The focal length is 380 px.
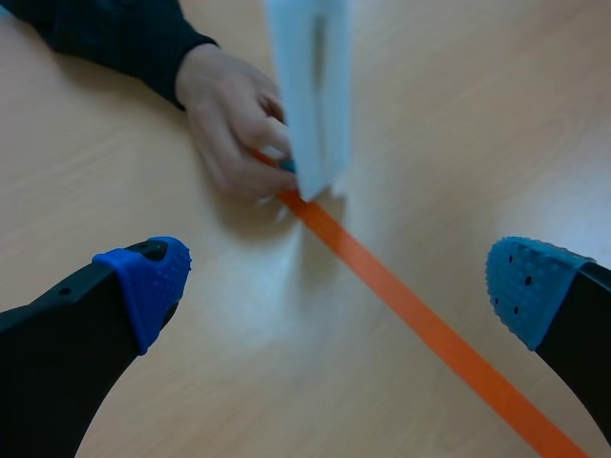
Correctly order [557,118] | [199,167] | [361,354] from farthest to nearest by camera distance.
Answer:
1. [557,118]
2. [199,167]
3. [361,354]

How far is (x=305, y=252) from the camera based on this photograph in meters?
0.263

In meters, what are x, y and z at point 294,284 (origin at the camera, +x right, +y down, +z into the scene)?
(-0.010, 0.032, 0.251)

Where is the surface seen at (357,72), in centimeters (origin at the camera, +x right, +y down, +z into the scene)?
(4.7, -15.6, 35.7)

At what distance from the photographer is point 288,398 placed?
21.7cm

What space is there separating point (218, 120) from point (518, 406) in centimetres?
26.2

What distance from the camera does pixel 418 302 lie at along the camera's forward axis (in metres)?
0.245

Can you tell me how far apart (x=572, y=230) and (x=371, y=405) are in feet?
0.642

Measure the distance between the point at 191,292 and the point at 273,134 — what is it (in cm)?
11.9

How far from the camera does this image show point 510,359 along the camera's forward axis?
0.747ft

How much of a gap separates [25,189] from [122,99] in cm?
11.3

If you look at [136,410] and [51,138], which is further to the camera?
[51,138]

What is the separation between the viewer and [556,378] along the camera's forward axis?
0.729ft

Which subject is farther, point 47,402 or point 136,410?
point 136,410

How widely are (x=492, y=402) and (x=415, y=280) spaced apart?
0.084m

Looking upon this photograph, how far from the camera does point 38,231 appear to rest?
270 millimetres

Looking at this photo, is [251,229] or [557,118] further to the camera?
[557,118]

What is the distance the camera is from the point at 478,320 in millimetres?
240

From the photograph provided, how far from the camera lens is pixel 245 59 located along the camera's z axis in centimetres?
36.6

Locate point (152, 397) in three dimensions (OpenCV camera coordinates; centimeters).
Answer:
(-9.1, 9.4, 21.6)

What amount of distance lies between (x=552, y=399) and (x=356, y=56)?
32.7cm

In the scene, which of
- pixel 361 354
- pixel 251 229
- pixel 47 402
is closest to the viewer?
pixel 47 402

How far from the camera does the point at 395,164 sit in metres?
0.302
